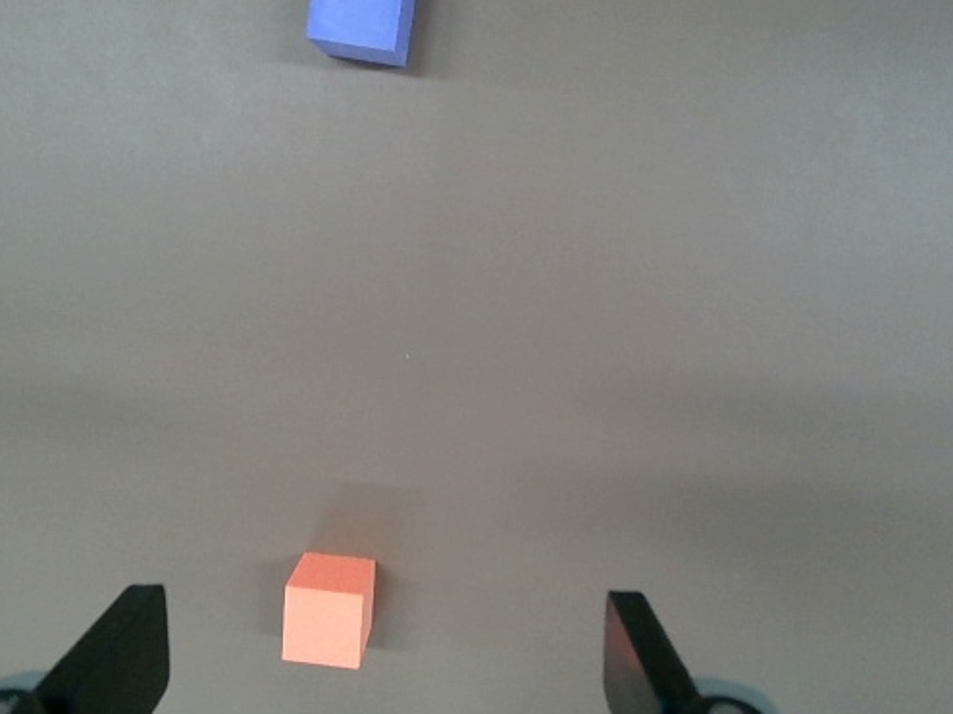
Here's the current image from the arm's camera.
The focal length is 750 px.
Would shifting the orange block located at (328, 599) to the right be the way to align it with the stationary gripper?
yes
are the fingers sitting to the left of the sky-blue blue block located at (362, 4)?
no
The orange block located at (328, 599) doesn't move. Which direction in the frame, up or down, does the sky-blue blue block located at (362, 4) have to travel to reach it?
down
